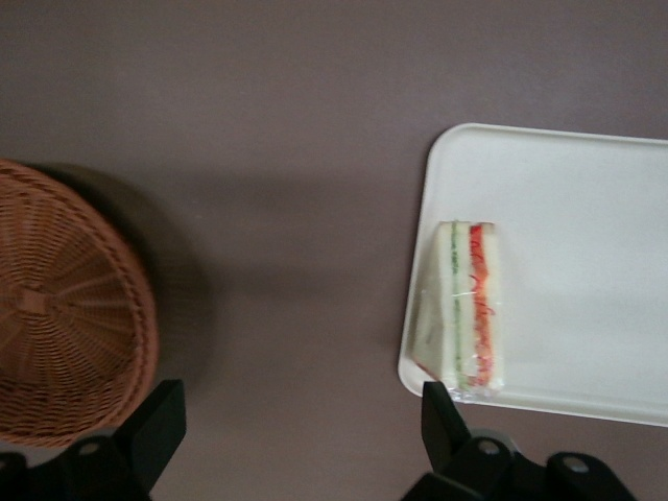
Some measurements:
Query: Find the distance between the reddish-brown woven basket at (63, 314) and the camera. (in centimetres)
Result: 40.7 centimetres
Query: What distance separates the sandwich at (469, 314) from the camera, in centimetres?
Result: 32.0 centimetres
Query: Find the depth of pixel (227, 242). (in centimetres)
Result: 39.1 centimetres
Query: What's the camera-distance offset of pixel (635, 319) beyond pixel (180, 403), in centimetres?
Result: 23.3 centimetres
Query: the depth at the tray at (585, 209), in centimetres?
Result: 35.3 centimetres
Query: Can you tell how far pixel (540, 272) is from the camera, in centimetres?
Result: 37.2 centimetres
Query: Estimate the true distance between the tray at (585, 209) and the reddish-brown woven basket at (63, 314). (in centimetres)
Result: 50.8 centimetres
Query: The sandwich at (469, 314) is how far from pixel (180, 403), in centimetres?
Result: 23.9 centimetres
